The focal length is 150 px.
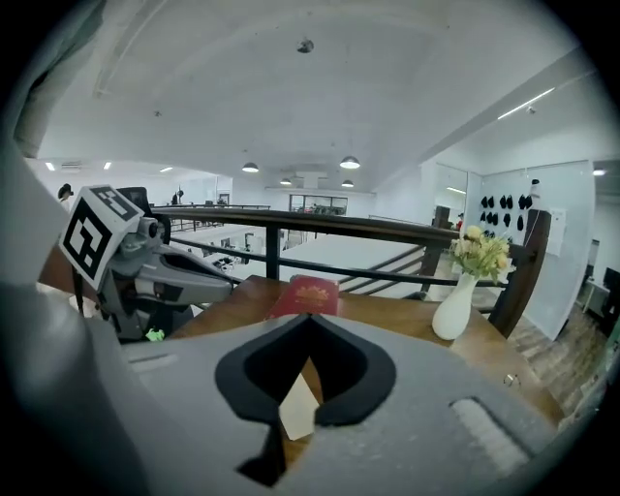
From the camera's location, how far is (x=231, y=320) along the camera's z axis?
0.359 m

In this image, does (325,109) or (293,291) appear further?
(325,109)

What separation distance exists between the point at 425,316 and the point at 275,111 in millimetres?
4108

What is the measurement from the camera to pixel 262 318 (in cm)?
38.6

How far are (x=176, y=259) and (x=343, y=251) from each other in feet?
6.457

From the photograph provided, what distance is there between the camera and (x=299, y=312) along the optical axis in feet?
1.187

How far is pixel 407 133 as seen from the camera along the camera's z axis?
211.5cm

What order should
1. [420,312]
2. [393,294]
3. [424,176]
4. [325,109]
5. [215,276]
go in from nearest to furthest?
[215,276] → [420,312] → [393,294] → [424,176] → [325,109]

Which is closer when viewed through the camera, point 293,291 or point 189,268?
point 189,268

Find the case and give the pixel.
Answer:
(295, 407)

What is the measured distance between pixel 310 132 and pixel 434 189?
321.6 centimetres

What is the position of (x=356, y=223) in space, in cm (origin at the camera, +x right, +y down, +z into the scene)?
(18.5, -7.9, 55.0)

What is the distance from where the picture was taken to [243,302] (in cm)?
44.2

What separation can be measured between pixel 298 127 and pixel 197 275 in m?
4.233

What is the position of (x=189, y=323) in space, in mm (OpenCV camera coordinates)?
(-334, 222, 310)

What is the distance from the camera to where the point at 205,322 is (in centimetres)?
33.0

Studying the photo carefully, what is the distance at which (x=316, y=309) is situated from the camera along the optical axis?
0.377 metres

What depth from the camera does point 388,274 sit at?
587 millimetres
